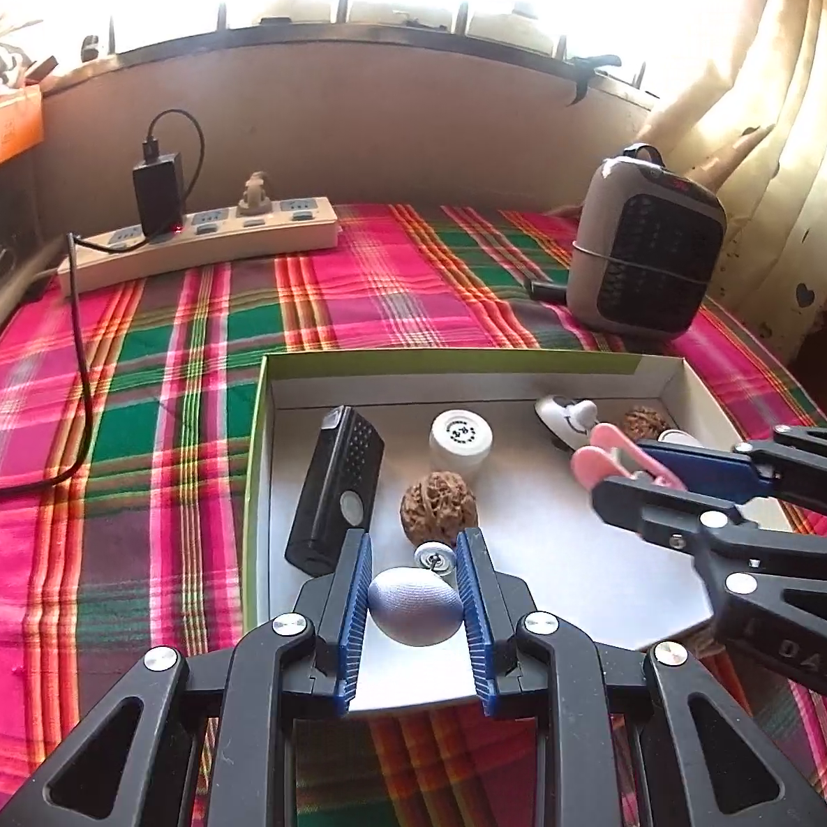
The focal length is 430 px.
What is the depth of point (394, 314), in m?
0.274
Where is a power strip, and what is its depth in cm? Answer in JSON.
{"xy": [305, 223], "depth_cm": 31.6}
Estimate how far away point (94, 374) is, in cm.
21.1
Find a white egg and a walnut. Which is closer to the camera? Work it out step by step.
White egg: pixel (413, 604), depth ≈ 10.1 cm
Walnut: pixel (437, 507), depth ≈ 15.2 cm
Comparison: 10.1 < 15.2
Answer: white egg
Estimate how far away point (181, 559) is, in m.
0.150
